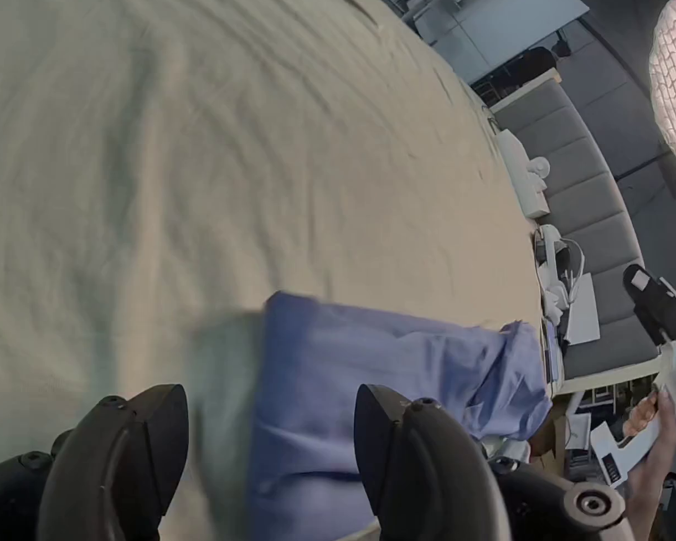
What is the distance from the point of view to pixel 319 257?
218 millimetres

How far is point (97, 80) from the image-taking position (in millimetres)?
130

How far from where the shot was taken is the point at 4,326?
78mm

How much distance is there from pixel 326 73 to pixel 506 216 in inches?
22.25

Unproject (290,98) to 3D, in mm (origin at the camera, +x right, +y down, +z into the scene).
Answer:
(-38, -154, 252)

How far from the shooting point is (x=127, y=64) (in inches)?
5.81

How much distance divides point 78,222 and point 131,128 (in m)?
0.07

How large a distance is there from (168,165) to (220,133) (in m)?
0.05

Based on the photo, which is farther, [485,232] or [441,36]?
[441,36]

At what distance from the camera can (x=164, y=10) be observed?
0.18 metres

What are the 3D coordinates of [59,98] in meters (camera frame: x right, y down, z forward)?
(-0.155, -0.099, 0.111)

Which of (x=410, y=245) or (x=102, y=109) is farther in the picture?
(x=410, y=245)

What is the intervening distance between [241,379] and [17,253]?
0.13 metres

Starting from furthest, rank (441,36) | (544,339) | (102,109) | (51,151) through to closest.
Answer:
(441,36)
(544,339)
(102,109)
(51,151)

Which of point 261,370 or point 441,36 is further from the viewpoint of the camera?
point 441,36

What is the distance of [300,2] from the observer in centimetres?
35.3

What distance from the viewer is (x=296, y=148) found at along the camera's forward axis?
235 millimetres

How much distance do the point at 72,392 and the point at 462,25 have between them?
160.94 inches

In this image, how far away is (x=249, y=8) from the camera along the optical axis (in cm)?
26.2

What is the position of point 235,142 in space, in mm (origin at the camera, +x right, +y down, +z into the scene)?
(-68, -88, 194)

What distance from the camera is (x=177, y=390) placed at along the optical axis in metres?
0.10

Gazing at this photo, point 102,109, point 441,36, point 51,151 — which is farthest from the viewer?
point 441,36

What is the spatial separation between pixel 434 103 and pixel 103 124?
2.050 feet
